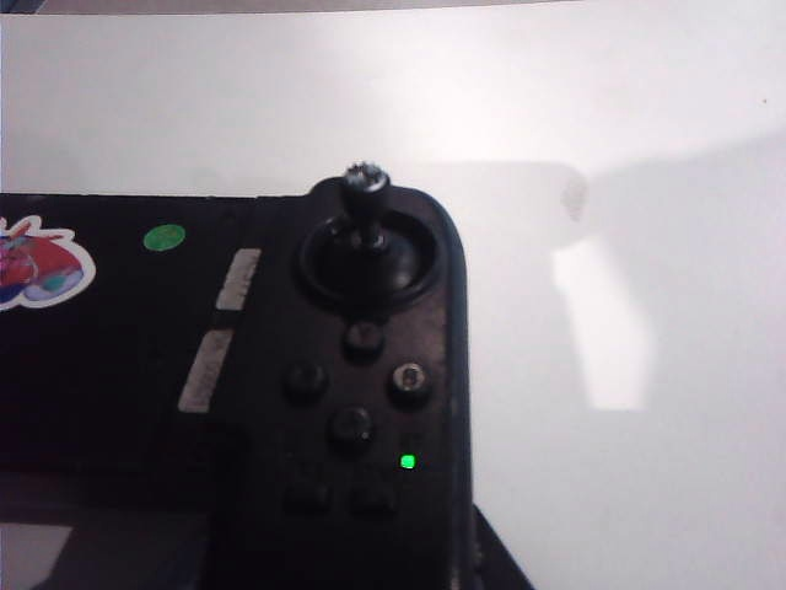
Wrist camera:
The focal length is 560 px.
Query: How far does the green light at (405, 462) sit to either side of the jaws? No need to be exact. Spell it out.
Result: Right by one centimetre.
